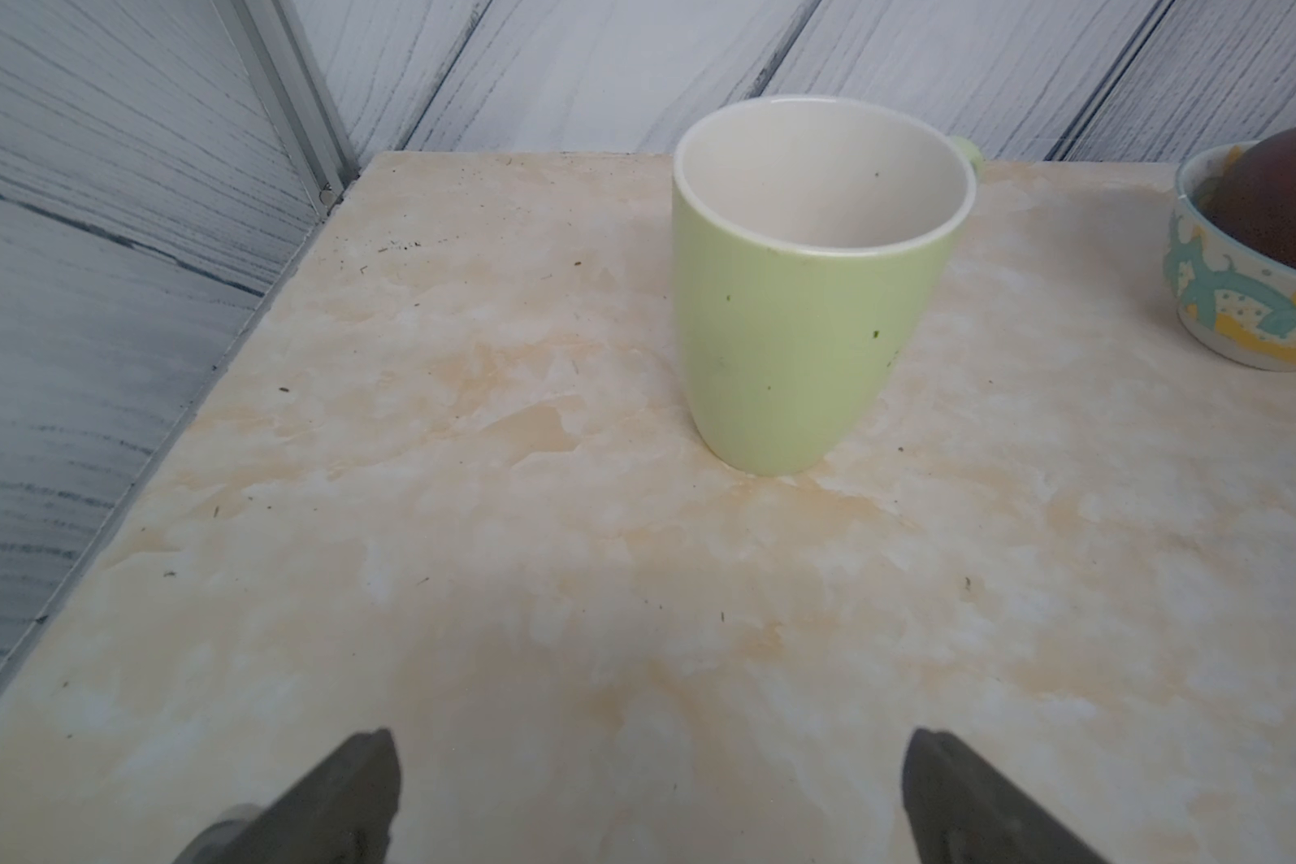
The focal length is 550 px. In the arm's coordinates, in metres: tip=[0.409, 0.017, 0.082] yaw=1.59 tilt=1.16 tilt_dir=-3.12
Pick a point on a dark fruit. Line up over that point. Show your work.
Dark fruit: at (1273, 187)
Spot straight below the gripper: (632, 801)
Gap right in the image ≈ 0.259 m
Gap up in the image ≈ 0.185 m
Image right, in the arm's axes = (cos(yaw), sin(yaw)) = (cos(1.59), sin(1.59)) = (-0.019, 1.000)
Image up, in the arm's axes = (-sin(yaw), cos(yaw)) = (-1.000, -0.019)
Move = gap right · image right + gap up · image up = 0.259 · (-0.019, 1.000) + 0.185 · (-1.000, -0.019) = (-0.190, 0.255) m
Target = tip + move = (0.409, 0.017) + (-0.190, 0.255) = (0.219, 0.272) m
Distance to move = √((-0.190)² + 0.255²) = 0.318 m
Lined up before the move (within 0.02 m)? 0.318 ≥ 0.02, so no
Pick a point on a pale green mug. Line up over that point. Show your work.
Pale green mug: at (823, 190)
Spot straight below the gripper: (632, 801)
Gap right in the image ≈ 0.067 m
Gap up in the image ≈ 0.155 m
Image right, in the arm's axes = (cos(yaw), sin(yaw)) = (cos(1.59), sin(1.59)) = (-0.019, 1.000)
Image up, in the arm's axes = (-sin(yaw), cos(yaw)) = (-1.000, -0.019)
Move = gap right · image right + gap up · image up = 0.067 · (-0.019, 1.000) + 0.155 · (-1.000, -0.019) = (-0.156, 0.064) m
Target = tip + move = (0.409, 0.017) + (-0.156, 0.064) = (0.253, 0.081) m
Distance to move = √((-0.156)² + 0.064²) = 0.169 m
Lined up before the move (within 0.02 m)? 0.169 ≥ 0.02, so no
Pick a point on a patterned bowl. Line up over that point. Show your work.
Patterned bowl: at (1267, 315)
Spot straight below the gripper: (632, 801)
Gap right in the image ≈ 0.250 m
Gap up in the image ≈ 0.144 m
Image right, in the arm's axes = (cos(yaw), sin(yaw)) = (cos(1.59), sin(1.59)) = (-0.019, 1.000)
Image up, in the arm's axes = (-sin(yaw), cos(yaw)) = (-1.000, -0.019)
Move = gap right · image right + gap up · image up = 0.250 · (-0.019, 1.000) + 0.144 · (-1.000, -0.019) = (-0.149, 0.247) m
Target = tip + move = (0.409, 0.017) + (-0.149, 0.247) = (0.260, 0.264) m
Distance to move = √((-0.149)² + 0.247²) = 0.288 m
Lined up before the move (within 0.02 m)? 0.288 ≥ 0.02, so no
